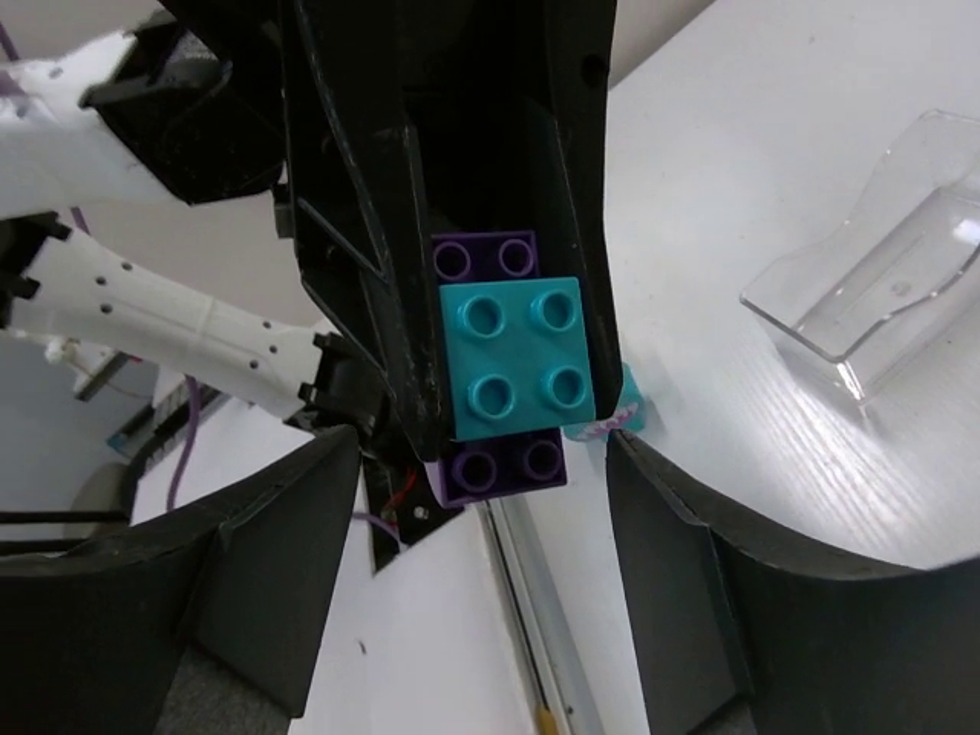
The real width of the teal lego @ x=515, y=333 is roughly 3.0 centimetres.
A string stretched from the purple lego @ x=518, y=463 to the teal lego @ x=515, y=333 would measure 3.0 centimetres.
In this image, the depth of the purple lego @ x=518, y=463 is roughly 13.4 centimetres.
